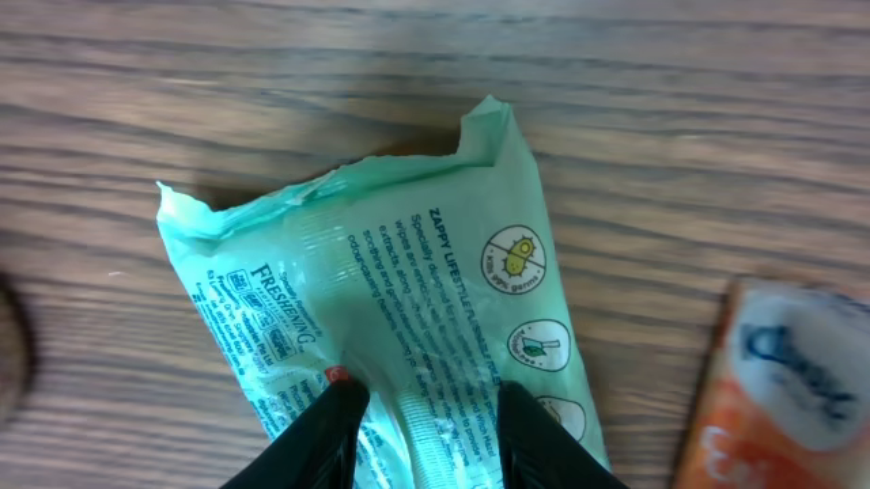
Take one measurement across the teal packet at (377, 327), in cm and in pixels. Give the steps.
Actual size: about 7.4 cm
Edge pixels: (231, 367), (559, 278)
Size in pixels = sqrt((559 - 231)^2 + (367 - 278)^2) = 340 px
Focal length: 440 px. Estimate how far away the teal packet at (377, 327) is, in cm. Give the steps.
Depth = focal length * actual size / size in pixels = 440 * 7.4 / 340 = 9.6 cm
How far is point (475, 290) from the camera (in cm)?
9.1
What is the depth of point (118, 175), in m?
0.10
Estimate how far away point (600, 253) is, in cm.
10.8
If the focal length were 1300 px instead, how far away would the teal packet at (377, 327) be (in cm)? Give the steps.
Depth = focal length * actual size / size in pixels = 1300 * 7.4 / 340 = 28.3 cm
